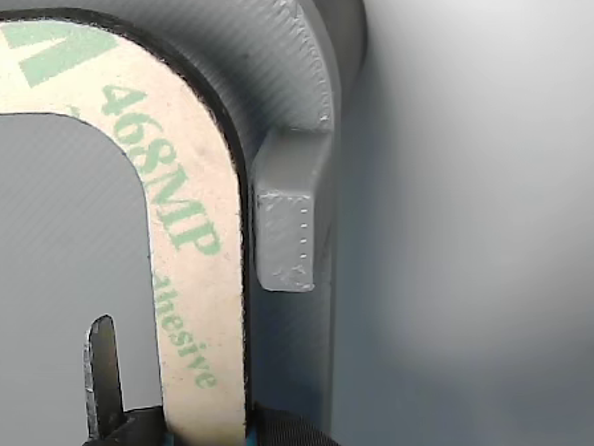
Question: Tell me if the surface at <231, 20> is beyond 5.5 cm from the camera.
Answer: Yep.

